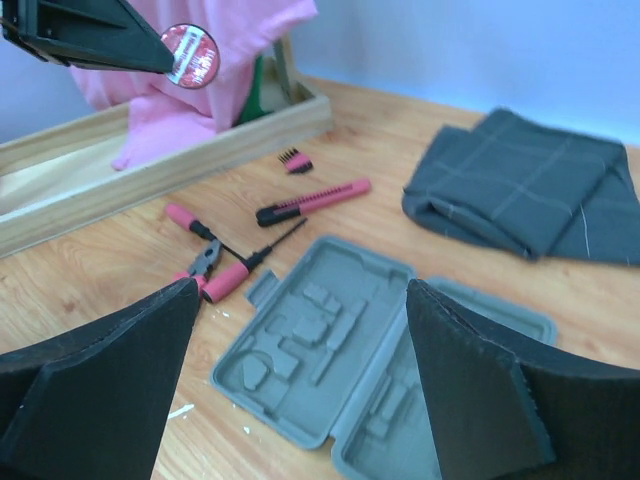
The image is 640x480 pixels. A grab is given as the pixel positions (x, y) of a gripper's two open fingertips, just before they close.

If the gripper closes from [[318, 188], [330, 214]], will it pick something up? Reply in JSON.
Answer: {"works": true}

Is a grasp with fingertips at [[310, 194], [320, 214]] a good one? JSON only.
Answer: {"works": true}

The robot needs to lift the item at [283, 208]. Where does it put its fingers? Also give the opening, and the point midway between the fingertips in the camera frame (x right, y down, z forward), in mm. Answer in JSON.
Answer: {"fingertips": [[308, 192], [322, 217]], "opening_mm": 54, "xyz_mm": [-2, -44, 518]}

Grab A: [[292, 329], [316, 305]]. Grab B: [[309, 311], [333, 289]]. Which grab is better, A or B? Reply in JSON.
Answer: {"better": "B", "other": "finger_hits_object"}

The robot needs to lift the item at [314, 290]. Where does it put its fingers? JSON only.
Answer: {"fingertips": [[311, 316], [334, 288]]}

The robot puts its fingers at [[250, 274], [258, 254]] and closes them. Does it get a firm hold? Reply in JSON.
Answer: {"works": false, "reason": "too_narrow"}

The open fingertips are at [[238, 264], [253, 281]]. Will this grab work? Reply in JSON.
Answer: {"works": true}

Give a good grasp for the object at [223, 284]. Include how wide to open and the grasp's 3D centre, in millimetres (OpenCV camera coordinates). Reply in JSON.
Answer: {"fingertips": [[227, 263], [260, 286]], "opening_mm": 58, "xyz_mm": [-86, 43, 450]}

